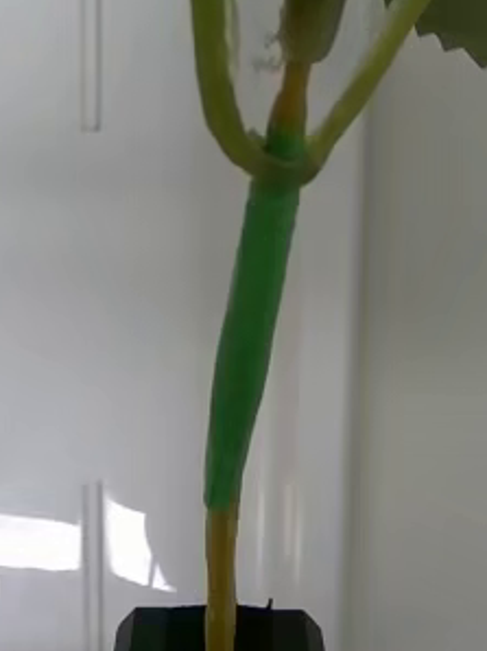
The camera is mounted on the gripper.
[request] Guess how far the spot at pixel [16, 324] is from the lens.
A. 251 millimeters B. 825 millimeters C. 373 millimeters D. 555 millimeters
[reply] A
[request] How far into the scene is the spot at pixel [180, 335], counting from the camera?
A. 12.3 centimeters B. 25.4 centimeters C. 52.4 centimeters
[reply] B
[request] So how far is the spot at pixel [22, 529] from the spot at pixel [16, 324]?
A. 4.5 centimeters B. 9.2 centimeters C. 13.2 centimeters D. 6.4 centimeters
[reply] D
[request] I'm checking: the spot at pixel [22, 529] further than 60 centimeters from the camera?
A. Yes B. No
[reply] B
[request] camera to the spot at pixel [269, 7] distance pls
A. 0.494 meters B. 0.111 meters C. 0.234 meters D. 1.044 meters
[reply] C
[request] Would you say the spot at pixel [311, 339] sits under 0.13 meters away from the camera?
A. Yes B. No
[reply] B
